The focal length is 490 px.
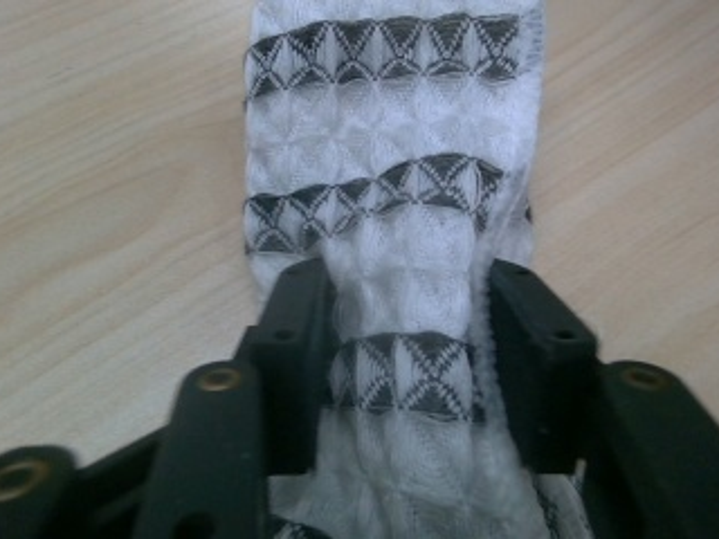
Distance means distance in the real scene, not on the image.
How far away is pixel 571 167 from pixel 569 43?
0.147ft

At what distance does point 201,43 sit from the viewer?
5.89 inches

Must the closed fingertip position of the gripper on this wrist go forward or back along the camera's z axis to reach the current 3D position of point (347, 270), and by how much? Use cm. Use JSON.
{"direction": "back", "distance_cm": 2.2}

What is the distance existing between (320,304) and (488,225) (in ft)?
0.116

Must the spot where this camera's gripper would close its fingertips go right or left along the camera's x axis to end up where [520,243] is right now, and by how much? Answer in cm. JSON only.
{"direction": "right", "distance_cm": 2.4}

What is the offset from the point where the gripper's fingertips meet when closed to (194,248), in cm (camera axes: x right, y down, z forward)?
(-5.2, -1.3, 1.3)

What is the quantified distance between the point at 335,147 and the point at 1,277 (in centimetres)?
9.4

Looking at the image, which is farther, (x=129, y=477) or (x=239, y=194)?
(x=239, y=194)

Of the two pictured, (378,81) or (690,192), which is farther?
(690,192)

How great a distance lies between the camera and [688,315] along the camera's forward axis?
0.122 meters

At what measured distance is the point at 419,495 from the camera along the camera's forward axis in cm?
8.1

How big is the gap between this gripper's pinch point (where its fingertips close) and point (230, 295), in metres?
0.043

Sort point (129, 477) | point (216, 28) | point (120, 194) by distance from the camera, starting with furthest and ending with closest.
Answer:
point (216, 28) > point (120, 194) > point (129, 477)

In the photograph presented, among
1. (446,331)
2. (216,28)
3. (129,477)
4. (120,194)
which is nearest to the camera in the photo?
(129,477)

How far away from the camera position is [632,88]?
0.145 metres

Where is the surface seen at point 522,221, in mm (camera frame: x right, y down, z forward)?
(34, -10, 102)

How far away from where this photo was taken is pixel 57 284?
0.403 feet

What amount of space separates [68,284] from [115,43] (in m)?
0.078

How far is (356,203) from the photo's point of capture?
3.69 inches

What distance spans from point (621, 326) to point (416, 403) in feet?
0.224

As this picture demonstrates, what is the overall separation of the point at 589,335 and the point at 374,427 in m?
0.038

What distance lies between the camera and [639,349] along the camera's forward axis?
0.390 feet

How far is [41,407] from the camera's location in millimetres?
113

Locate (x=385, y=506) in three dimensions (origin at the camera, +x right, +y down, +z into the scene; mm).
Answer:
(4, 40, 82)

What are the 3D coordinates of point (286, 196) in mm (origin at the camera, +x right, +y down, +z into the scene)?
(-15, -15, 100)

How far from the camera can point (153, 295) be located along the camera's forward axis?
0.401 feet
